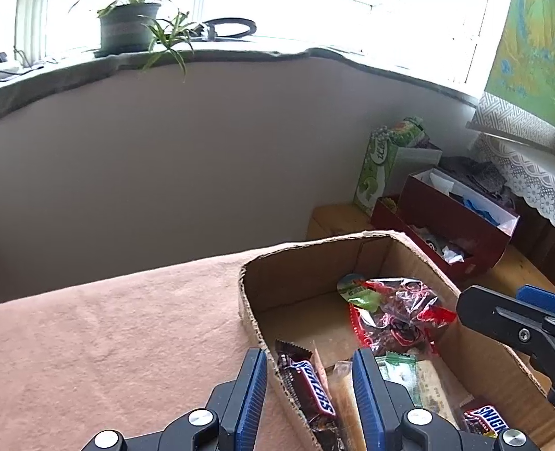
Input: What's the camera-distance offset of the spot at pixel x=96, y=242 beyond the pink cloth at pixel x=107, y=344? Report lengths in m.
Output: 0.461 metres
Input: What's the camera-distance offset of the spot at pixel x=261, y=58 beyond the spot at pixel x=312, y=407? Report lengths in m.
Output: 0.453 metres
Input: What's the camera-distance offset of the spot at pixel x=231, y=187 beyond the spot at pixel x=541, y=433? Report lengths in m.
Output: 0.650 metres
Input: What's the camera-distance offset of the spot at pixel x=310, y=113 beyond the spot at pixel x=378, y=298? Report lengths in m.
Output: 0.486 metres
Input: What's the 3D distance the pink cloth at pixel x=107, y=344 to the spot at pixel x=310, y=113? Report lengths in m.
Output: 0.683 metres
